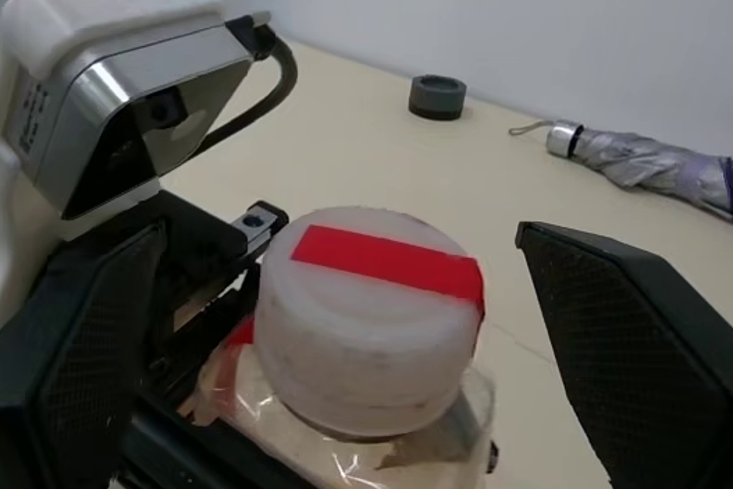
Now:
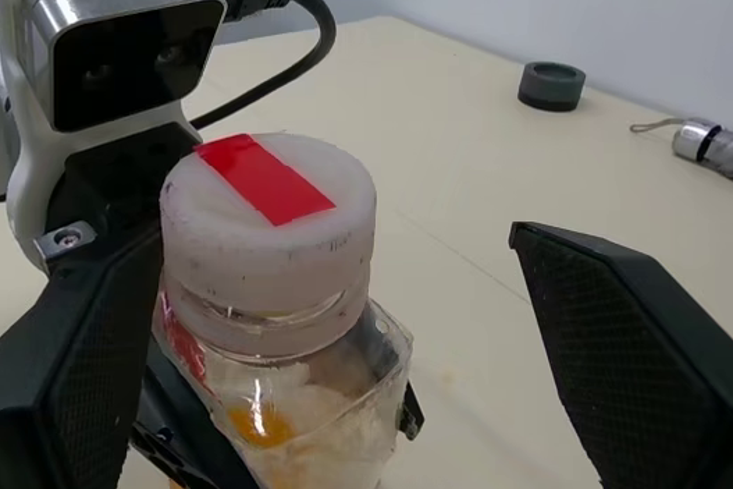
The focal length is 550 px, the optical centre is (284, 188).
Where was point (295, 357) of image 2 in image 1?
moved
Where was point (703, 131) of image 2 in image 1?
[570, 131]
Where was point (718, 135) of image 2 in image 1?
[582, 134]
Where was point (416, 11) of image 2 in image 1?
[302, 31]
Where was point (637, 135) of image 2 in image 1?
[515, 138]
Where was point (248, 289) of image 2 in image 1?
moved
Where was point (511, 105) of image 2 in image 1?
[402, 117]
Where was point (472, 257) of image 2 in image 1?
hidden
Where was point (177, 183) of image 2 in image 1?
moved
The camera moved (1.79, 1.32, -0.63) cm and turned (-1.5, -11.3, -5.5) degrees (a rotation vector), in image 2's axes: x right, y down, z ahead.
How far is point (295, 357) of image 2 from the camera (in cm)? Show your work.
Same point in image 1: it moved, so can't triangulate
Estimated depth ≈ 10.7 cm
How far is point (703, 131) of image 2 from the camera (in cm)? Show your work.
Same point in image 1: (570, 131)
Lens distortion: too large to triangulate
Estimated depth ≈ 48.9 cm
